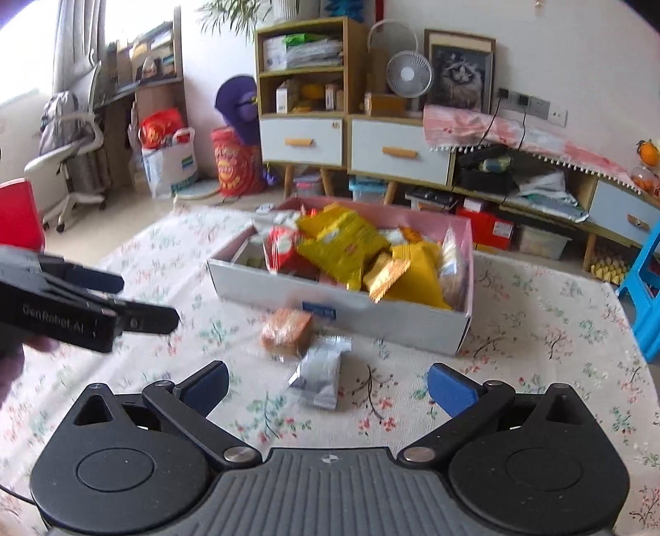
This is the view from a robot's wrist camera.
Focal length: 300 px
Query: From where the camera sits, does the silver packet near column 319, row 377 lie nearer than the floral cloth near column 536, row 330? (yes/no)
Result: yes
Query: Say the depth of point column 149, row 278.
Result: approximately 35.4 cm
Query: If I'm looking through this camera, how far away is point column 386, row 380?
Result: approximately 23.0 cm
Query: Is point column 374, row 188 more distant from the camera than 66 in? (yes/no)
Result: no
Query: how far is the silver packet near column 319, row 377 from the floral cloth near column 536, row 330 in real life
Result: approximately 23.3 cm
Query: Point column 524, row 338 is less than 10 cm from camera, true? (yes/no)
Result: no
